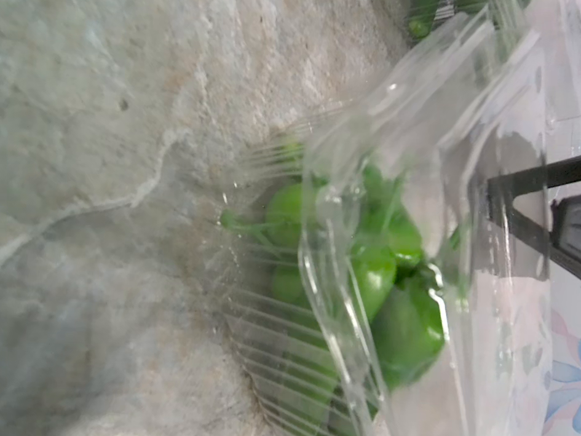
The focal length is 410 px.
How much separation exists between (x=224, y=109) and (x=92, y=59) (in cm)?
4.0

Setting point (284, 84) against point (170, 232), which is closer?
point (170, 232)

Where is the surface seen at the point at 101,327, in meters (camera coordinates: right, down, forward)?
(-0.046, 0.025, 0.101)

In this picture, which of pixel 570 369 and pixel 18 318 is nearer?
pixel 18 318

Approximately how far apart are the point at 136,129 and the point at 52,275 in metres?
0.039

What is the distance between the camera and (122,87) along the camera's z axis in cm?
10.4

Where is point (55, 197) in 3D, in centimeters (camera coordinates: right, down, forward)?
(-5.3, -0.4, 9.2)

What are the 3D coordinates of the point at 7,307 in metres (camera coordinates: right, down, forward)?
(-0.059, 0.018, 0.086)

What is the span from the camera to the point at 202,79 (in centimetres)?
12.3

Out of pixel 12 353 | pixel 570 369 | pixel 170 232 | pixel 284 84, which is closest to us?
pixel 12 353

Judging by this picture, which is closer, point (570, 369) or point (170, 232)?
point (170, 232)

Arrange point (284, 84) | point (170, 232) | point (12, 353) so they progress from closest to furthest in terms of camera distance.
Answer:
1. point (12, 353)
2. point (170, 232)
3. point (284, 84)

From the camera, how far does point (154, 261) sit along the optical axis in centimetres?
11.2

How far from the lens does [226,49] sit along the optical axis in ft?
0.425

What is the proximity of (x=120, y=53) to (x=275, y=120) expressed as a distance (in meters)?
0.057

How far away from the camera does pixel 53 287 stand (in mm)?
93

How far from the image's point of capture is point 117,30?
0.103 metres

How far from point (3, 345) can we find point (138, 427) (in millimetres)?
41

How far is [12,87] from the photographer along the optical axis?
0.086 m

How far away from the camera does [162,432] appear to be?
0.376 ft

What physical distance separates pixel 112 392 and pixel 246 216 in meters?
0.061

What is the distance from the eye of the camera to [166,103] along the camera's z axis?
0.114m
